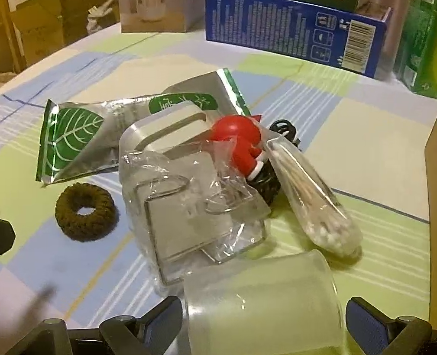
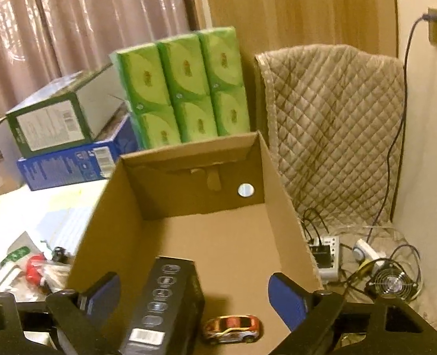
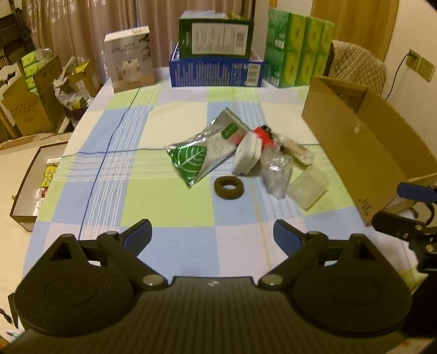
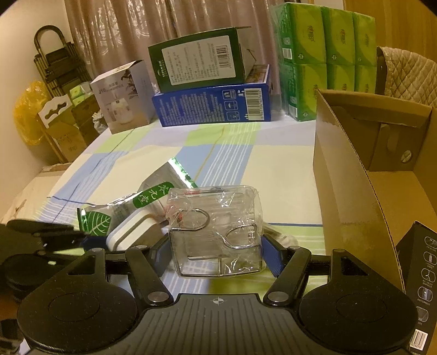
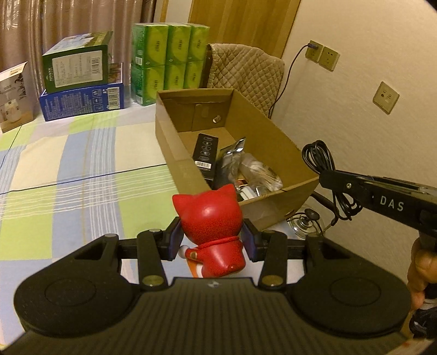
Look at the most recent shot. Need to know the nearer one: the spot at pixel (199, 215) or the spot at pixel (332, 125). Closer: the spot at pixel (199, 215)
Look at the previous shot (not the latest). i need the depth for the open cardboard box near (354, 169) It's roughly 0.111 m from the lens.
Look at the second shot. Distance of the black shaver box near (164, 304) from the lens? Roughly 0.253 m from the viewpoint.
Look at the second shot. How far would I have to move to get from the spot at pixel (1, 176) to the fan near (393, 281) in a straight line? 1.055 m
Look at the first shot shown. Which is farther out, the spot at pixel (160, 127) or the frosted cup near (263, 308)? Looks like the spot at pixel (160, 127).
